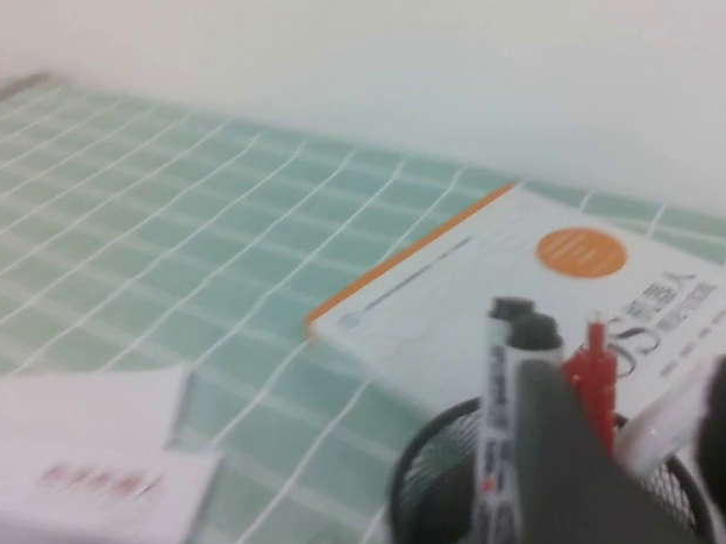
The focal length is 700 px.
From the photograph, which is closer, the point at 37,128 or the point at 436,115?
the point at 436,115

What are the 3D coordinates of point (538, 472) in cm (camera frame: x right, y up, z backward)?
(1.9, -2.2, -7.8)

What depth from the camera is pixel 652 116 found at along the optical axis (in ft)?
1.562

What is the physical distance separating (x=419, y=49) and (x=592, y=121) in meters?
0.140

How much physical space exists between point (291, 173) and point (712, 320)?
0.348 meters

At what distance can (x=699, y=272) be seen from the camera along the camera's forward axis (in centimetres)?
42.1

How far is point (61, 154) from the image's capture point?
0.683m

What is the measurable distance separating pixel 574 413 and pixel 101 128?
2.355ft

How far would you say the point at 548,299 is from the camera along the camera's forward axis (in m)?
0.411

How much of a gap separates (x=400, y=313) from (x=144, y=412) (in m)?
0.156

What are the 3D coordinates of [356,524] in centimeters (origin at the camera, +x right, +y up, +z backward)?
(-0.3, -11.4, -31.7)

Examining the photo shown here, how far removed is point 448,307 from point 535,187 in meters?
0.158

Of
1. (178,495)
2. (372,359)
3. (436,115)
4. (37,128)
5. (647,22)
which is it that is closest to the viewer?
(178,495)

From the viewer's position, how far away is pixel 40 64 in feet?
2.701

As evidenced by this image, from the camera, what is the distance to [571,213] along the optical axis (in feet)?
1.607

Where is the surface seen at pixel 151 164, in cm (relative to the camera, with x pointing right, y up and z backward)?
(-19.2, 9.8, -64.2)

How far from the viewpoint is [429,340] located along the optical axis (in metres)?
0.397

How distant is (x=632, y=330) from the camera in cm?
37.9

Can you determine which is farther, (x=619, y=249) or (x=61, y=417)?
(x=619, y=249)

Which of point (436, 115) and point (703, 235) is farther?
point (436, 115)

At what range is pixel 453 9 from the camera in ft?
1.655

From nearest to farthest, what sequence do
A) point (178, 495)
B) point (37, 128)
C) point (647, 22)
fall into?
point (178, 495)
point (647, 22)
point (37, 128)

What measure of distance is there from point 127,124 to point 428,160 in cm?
33.1
